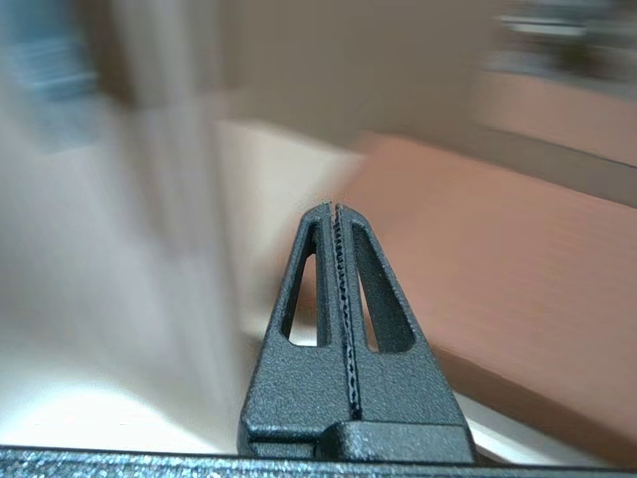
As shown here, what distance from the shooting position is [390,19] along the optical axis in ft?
2.451

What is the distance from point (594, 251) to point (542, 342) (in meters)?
0.205

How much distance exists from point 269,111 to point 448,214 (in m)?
0.515

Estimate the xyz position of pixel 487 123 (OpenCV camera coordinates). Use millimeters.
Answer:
(299, -206, 785)

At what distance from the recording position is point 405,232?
67.4 centimetres

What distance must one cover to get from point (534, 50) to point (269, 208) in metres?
0.517

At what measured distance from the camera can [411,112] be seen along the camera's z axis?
0.842 meters

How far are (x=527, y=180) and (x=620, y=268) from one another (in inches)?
8.13

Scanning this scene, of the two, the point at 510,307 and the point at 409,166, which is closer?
the point at 510,307

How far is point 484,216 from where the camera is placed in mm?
706

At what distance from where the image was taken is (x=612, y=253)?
0.667 m

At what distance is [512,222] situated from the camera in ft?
2.296

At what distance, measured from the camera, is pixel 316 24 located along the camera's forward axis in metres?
0.821

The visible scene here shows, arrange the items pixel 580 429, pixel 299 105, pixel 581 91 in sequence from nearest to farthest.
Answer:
pixel 580 429 → pixel 581 91 → pixel 299 105

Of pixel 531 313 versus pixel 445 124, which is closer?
pixel 531 313

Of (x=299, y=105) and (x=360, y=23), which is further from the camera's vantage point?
(x=299, y=105)

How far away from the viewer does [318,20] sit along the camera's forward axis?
0.813m

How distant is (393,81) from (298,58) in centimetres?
21.1

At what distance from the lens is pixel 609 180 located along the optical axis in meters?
0.748

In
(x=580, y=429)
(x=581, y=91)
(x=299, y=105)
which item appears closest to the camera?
(x=580, y=429)

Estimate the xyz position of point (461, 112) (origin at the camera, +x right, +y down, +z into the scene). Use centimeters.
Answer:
(25.7, -22.9, 79.4)

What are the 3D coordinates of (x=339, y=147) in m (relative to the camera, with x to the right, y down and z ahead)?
(0.044, -0.206, 0.968)

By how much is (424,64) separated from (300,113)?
30.6 cm
